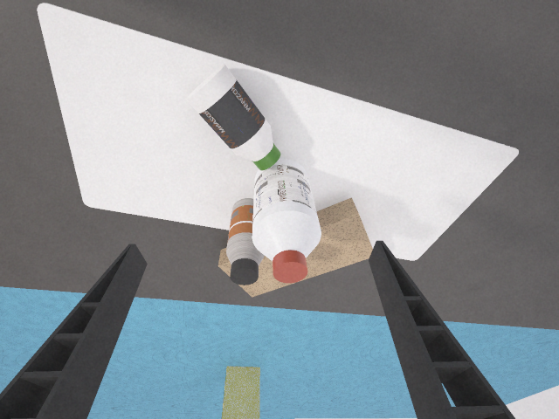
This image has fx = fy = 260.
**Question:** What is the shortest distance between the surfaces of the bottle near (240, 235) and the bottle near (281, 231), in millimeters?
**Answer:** 8

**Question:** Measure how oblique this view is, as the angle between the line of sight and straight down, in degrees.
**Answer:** 40

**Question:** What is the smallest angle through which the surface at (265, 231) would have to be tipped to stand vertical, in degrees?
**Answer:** 37

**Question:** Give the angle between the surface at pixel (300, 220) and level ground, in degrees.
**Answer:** 53

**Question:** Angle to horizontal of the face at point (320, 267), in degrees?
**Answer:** 0

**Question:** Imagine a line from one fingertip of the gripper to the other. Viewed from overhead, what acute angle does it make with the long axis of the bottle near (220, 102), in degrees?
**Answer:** 55

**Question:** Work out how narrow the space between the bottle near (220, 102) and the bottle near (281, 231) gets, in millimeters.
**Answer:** 11

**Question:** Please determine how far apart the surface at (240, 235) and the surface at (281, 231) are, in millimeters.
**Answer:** 77

